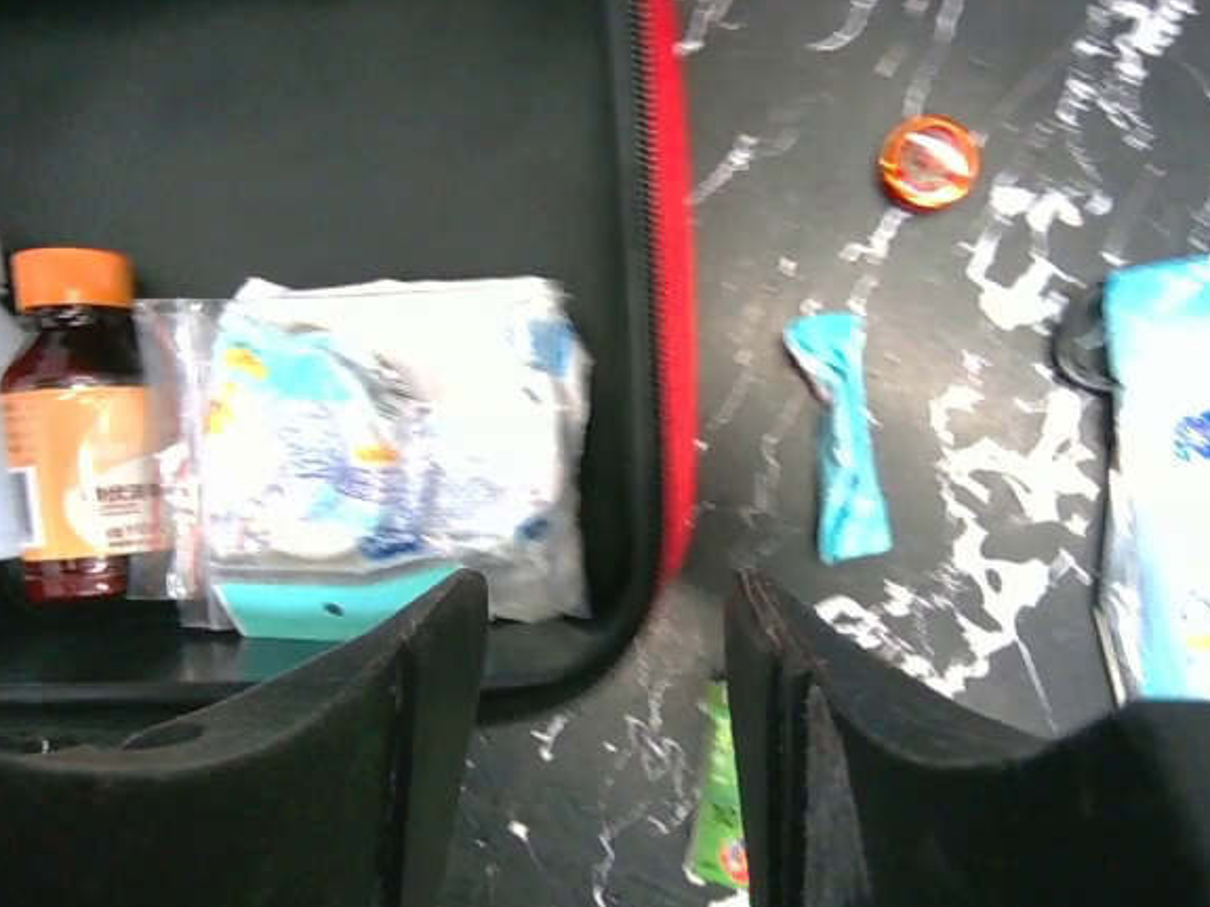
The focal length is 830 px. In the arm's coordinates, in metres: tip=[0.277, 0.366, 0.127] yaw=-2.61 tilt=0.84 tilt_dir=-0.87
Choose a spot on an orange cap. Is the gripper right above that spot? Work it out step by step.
Orange cap: pixel (47, 274)
Where the gripper would land: (628, 565)
Offset right in the picture ≈ -0.171 m
Offset up in the picture ≈ 0.072 m
Picture right, in the arm's axes = (cos(yaw), sin(yaw)) = (cos(-2.61), sin(-2.61)) = (-0.862, -0.507)
Picture up, in the arm's axes = (-sin(yaw), cos(yaw)) = (0.507, -0.862)
Move = offset right * picture right + offset up * picture up = -0.171 * (-0.862, -0.507) + 0.072 * (0.507, -0.862) = (0.184, 0.025) m
New position = tip + move = (0.277, 0.366) + (0.184, 0.025) = (0.461, 0.391) m
Distance to move = sqrt(0.184^2 + 0.025^2) = 0.186 m
Lined up (within 0.02 m)? 0.186 >= 0.02, so no
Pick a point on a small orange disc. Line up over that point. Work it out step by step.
Small orange disc: pixel (931, 156)
Where the gripper would land: (628, 565)
Offset right in the picture ≈ 0.073 m
Offset up in the picture ≈ 0.107 m
Picture right, in the arm's axes = (cos(yaw), sin(yaw)) = (cos(-2.61), sin(-2.61)) = (-0.862, -0.507)
Picture up, in the arm's axes = (-sin(yaw), cos(yaw)) = (0.507, -0.862)
Move = offset right * picture right + offset up * picture up = 0.073 * (-0.862, -0.507) + 0.107 * (0.507, -0.862) = (-0.009, -0.129) m
New position = tip + move = (0.277, 0.366) + (-0.009, -0.129) = (0.268, 0.237) m
Distance to move = sqrt((-0.009)^2 + (-0.129)^2) = 0.129 m
Already lined up (within 0.02 m)? 0.129 >= 0.02, so no
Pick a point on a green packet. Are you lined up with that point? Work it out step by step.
Green packet: pixel (716, 861)
Where the gripper would land: (628, 565)
Offset right in the picture ≈ 0.015 m
Offset up in the picture ≈ -0.098 m
Picture right, in the arm's axes = (cos(yaw), sin(yaw)) = (cos(-2.61), sin(-2.61)) = (-0.862, -0.507)
Picture up, in the arm's axes = (-sin(yaw), cos(yaw)) = (0.507, -0.862)
Move = offset right * picture right + offset up * picture up = 0.015 * (-0.862, -0.507) + (-0.098) * (0.507, -0.862) = (-0.063, 0.077) m
New position = tip + move = (0.277, 0.366) + (-0.063, 0.077) = (0.214, 0.443) m
Distance to move = sqrt((-0.063)^2 + 0.077^2) = 0.099 m
Lined up (within 0.02 m)? 0.099 >= 0.02, so no
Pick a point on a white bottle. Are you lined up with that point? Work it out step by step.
White bottle: pixel (1, 337)
Where the gripper would land: (628, 565)
Offset right in the picture ≈ -0.198 m
Offset up in the picture ≈ 0.056 m
Picture right, in the arm's axes = (cos(yaw), sin(yaw)) = (cos(-2.61), sin(-2.61)) = (-0.862, -0.507)
Picture up, in the arm's axes = (-sin(yaw), cos(yaw)) = (0.507, -0.862)
Move = offset right * picture right + offset up * picture up = -0.198 * (-0.862, -0.507) + 0.056 * (0.507, -0.862) = (0.199, 0.052) m
New position = tip + move = (0.277, 0.366) + (0.199, 0.052) = (0.476, 0.418) m
Distance to move = sqrt(0.199^2 + 0.052^2) = 0.206 m
Lined up (within 0.02 m)? 0.206 >= 0.02, so no
